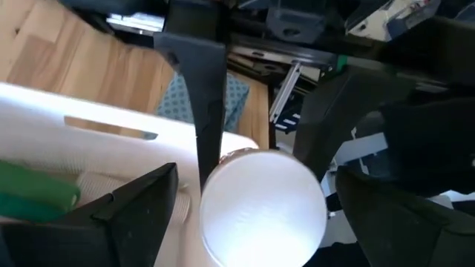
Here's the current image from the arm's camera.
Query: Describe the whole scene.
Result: Dark gripper fingers reach into view around a round, white object. To the left is a white container or surface with a slot in it and a green item on it, with a wood-look floor and a patterned bluish-grey cloth beyond. The right side is cluttered with dark equipment and metal parts.
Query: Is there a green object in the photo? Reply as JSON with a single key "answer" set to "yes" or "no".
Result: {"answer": "yes"}
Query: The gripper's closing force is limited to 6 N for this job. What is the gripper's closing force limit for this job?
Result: 6 N
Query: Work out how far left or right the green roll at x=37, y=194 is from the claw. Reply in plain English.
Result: Roughly 24.6 centimetres to the left for the green roll at x=37, y=194.
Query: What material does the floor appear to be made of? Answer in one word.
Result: Wood
